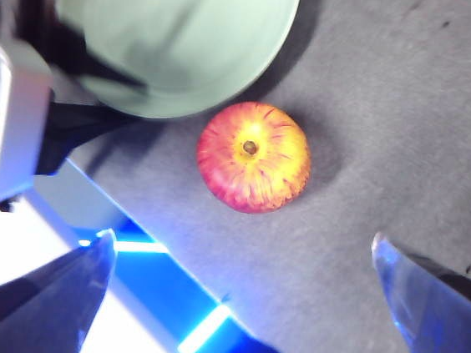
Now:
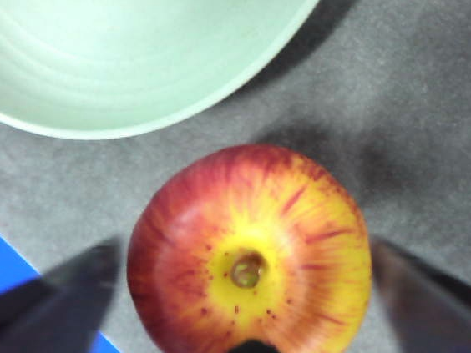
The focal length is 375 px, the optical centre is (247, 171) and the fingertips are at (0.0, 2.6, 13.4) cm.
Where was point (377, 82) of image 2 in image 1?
[315, 88]
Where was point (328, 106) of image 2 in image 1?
[292, 101]
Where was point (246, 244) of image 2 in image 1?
[249, 137]
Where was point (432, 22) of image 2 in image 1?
[338, 59]
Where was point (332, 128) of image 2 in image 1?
[295, 112]
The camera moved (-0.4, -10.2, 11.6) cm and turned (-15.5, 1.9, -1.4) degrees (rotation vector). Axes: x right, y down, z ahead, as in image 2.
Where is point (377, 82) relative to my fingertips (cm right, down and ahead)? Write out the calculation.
In image 1: (315, 88)
Lens distortion: small
Without the rotation = (315, 88) rotated by (15.5, -1.9, 1.4) degrees = (312, -26)
Parallax in y = -26 - 82 = -108 px
Pixels from centre = -26 - 171 = -197 px
Depth = (focal length * move down - pixels from centre * move ahead) / parallax = (375 * (-10.2) - (-197) * 11.6) / (-108) = (-3825 - (-2285.2)) / (-108) = -1539.8 / (-108) = 14.3 cm
Right of the camera = (x - centre x) * depth / focal length = (377 - 247) * 14.3 / 375 = 5.0 cm
Down from the camera = (y - centre y) * depth / focal length = (82 - 171) * 14.3 / 375 = -3.4 cm
From the fingertips = (right, down, depth) - fingertips = (5.0, -3.4, 14.3) - (0.0, 2.6, 13.4) = (5.0, -6.0, 0.9) cm
Between the fingers? no
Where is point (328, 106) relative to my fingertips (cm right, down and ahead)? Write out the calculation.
In image 1: (292, 101)
Lens distortion: small
Without the rotation = (292, 101) rotated by (15.5, -1.9, 1.4) degrees = (286, -11)
Parallax in y = -11 - 106 = -117 px
Pixels from centre = -11 - 171 = -182 px
Depth = (focal length * move down - pixels from centre * move ahead) / parallax = (375 * (-10.2) - (-182) * 11.6) / (-117) = (-3825 - (-2111.2)) / (-117) = -1713.8 / (-117) = 14.6 cm
Right of the camera = (x - centre x) * depth / focal length = (328 - 247) * 14.6 / 375 = 3.2 cm
Down from the camera = (y - centre y) * depth / focal length = (106 - 171) * 14.6 / 375 = -2.5 cm
From the fingertips = (right, down, depth) - fingertips = (3.2, -2.5, 14.6) - (0.0, 2.6, 13.4) = (3.2, -5.1, 1.2) cm
Between the fingers? no
